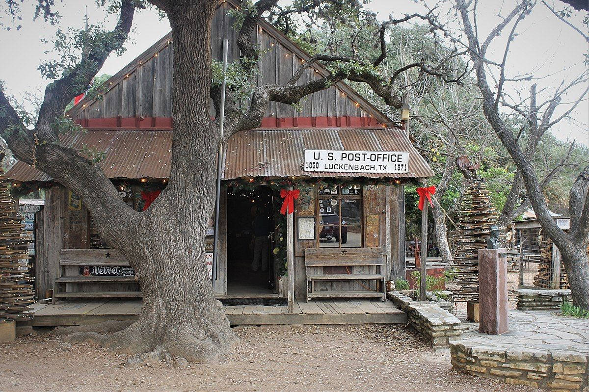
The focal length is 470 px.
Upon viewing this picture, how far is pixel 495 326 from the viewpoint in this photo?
24.8 feet

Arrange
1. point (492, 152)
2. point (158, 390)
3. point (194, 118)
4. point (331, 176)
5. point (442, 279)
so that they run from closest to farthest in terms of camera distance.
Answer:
1. point (158, 390)
2. point (194, 118)
3. point (331, 176)
4. point (442, 279)
5. point (492, 152)

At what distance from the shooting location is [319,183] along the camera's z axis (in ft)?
31.2

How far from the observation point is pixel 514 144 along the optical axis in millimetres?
10016

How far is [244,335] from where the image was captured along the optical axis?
28.2 feet

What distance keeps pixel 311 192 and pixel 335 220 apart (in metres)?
0.85

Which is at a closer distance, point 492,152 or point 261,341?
point 261,341

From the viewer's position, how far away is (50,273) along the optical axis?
10344 millimetres

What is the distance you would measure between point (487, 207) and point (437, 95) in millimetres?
10590

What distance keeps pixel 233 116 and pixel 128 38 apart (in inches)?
101

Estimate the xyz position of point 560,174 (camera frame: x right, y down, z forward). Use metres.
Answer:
(14.01, -1.14, 24.88)

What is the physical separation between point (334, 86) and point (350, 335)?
569cm

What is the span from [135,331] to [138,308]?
2308mm

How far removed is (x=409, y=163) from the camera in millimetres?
9719

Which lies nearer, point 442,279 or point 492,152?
point 442,279

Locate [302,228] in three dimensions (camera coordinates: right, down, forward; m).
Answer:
(0.18, 0.74, 10.66)

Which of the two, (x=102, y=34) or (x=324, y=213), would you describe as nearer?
(x=102, y=34)

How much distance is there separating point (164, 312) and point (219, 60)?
6.14m

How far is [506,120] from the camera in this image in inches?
734

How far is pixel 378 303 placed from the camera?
10273mm

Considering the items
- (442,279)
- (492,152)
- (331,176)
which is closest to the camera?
(331,176)

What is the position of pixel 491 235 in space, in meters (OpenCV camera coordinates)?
(3.32, 0.67, 7.96)

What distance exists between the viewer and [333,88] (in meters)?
11.2
